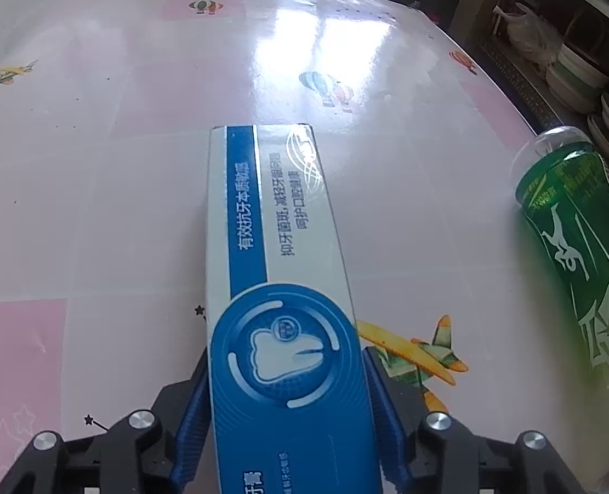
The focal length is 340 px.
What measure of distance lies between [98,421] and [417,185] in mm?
203

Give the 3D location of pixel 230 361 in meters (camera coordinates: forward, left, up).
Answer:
(0.077, 0.018, -0.028)

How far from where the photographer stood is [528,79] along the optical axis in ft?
2.131

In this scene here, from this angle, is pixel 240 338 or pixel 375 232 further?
pixel 375 232

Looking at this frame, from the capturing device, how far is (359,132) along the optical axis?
0.208 meters

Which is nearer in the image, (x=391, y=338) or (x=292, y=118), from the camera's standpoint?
(x=391, y=338)

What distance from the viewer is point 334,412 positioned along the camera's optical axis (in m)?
0.075

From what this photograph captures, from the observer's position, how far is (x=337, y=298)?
3.52 inches

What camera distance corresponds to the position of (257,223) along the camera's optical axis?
0.328ft

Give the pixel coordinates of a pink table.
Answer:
[77, 191]

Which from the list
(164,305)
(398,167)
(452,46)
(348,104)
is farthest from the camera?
(452,46)

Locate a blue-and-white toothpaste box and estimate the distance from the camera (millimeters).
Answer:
(279, 246), 96 millimeters

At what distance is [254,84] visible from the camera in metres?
0.221

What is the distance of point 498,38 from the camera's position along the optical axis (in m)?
0.754

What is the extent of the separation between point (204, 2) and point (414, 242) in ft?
1.193

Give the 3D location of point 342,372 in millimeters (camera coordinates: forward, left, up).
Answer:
(80, -10, -31)

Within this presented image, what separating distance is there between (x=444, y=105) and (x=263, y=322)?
254 millimetres

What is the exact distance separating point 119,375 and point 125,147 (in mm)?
131

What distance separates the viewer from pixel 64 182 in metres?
0.155
